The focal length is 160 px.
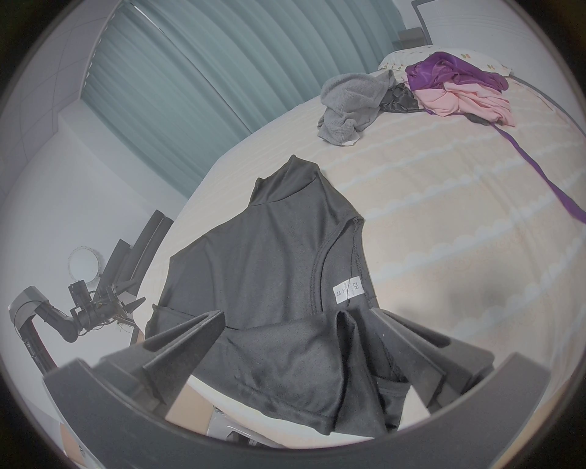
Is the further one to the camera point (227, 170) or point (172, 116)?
point (172, 116)

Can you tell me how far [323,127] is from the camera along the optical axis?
334 mm

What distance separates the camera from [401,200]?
6.95 inches

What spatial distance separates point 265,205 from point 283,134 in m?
0.473

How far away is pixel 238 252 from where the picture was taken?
291 mm

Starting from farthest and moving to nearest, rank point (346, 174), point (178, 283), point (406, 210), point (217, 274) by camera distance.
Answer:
point (178, 283), point (217, 274), point (346, 174), point (406, 210)

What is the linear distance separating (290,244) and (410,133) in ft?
1.007

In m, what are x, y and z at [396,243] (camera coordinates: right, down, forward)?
(0.114, 0.009, 0.155)

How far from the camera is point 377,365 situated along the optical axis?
0.323 ft

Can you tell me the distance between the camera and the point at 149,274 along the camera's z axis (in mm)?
645

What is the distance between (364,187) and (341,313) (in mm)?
179

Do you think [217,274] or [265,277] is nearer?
[265,277]

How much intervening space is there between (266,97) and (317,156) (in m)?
1.326

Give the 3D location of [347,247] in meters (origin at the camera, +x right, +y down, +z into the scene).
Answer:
(0.065, 0.016, 0.183)

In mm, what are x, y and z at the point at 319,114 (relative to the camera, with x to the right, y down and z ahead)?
(106, -482, 538)

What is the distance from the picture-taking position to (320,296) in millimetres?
167

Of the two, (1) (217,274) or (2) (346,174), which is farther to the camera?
(1) (217,274)

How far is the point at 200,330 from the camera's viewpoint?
0.065 m

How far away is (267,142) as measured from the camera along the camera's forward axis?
26.24 inches

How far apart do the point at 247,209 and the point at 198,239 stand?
0.208 m

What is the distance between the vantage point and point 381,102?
29.8cm

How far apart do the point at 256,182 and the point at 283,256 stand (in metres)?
0.241

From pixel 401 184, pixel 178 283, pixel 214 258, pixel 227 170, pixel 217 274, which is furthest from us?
pixel 227 170
